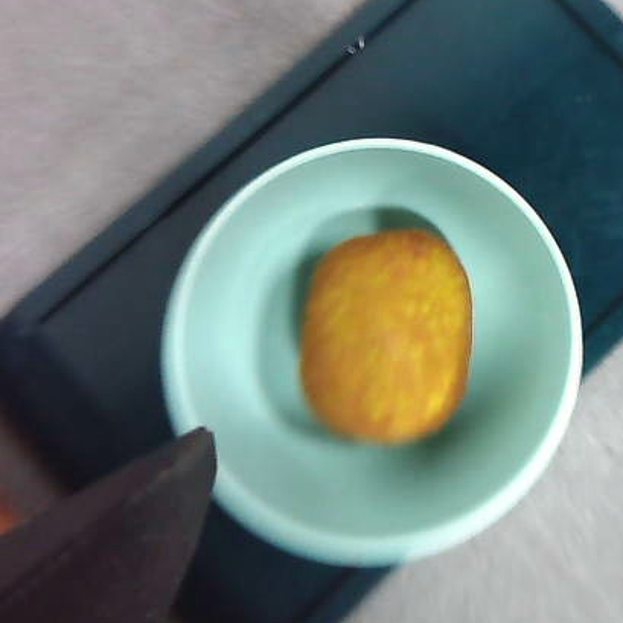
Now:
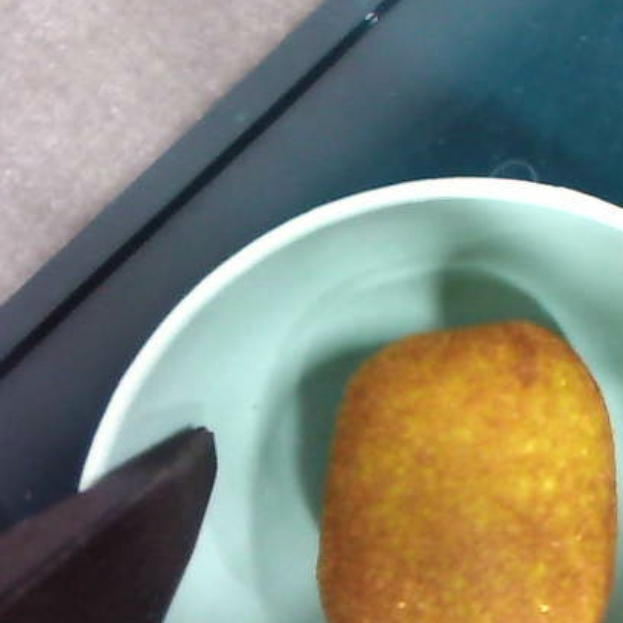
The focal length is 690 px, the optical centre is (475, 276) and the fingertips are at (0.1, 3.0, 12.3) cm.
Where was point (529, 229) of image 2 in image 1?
[431, 177]
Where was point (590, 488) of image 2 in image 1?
[450, 313]
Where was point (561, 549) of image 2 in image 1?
[431, 343]
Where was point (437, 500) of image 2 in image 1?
[363, 314]
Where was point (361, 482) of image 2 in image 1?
[322, 308]
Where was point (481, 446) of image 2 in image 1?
[388, 287]
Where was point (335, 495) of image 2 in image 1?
[308, 318]
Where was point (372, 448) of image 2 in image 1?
[330, 288]
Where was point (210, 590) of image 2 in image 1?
[235, 377]
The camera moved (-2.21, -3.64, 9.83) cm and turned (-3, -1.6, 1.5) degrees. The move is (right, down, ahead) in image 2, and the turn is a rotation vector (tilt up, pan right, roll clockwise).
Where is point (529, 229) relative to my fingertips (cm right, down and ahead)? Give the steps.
Same point in image 1: (431, 177)
Lens distortion: small
Corrected for the turn = (431, 177) rotated by (3, 1.6, -1.5) degrees = (447, 141)
Disparity in y = 141 − 229 = -88 px
Pixels from centre = 141 − 276 = -135 px
Depth = (focal length × move down − pixels from centre × move ahead) ÷ disparity = (690 × (-3.64) − (-135) × 9.83) ÷ (-88) = (-2511.6 − (-1327.05)) ÷ (-88) = -1184.55 ÷ (-88) = 13.5 cm
Right of the camera = (x − centre x) × depth ÷ focal length = (529 − 475) × 13.5 ÷ 690 = 1.1 cm
Down from the camera = (y − centre y) × depth ÷ focal length = (229 − 276) × 13.5 ÷ 690 = -0.9 cm
Offset = (right, down, depth) − fingertips = (1.1, -0.9, 13.5) − (0.1, 3.0, 12.3) = (1.0, -3.9, 1.2) cm
Would the fingertips close on that exact spot? no
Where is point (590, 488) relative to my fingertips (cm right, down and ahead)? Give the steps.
Same point in image 1: (450, 313)
Lens distortion: small
Corrected for the turn = (450, 313) rotated by (3, 1.6, -1.5) degrees = (470, 277)
Disparity in y = 277 − 488 = -211 px
Pixels from centre = 277 − 276 = 1 px
Depth = (focal length × move down − pixels from centre × move ahead) ÷ disparity = (690 × (-3.64) − 1 × 9.83) ÷ (-211) = (-2511.6 − 9.83) ÷ (-211) = -2521.43 ÷ (-211) = 11.9 cm
Right of the camera = (x − centre x) × depth ÷ focal length = (590 − 475) × 11.9 ÷ 690 = 2.0 cm
Down from the camera = (y − centre y) × depth ÷ focal length = (488 − 276) × 11.9 ÷ 690 = 3.7 cm
Offset = (right, down, depth) − fingertips = (2.0, 3.7, 11.9) − (0.1, 3.0, 12.3) = (1.9, 0.7, -0.4) cm
Would the fingertips close on that exact spot? yes
